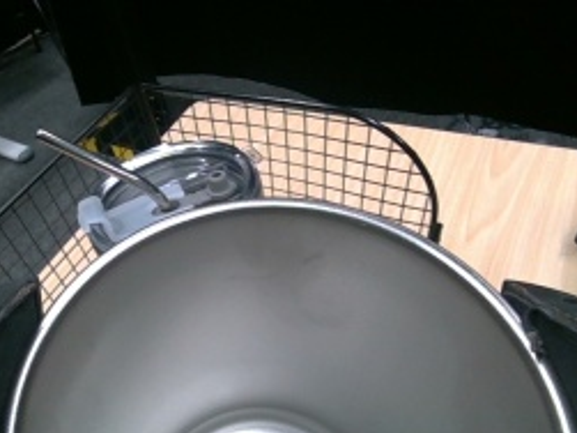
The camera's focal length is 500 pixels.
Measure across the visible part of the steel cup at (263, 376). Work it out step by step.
Actual size ≈ 8.4 cm
Edges: (19, 376), (552, 376)
Size in pixels = 552 - 19 = 533 px
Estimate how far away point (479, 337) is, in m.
0.086
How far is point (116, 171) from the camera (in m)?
0.226
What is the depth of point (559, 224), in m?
0.406
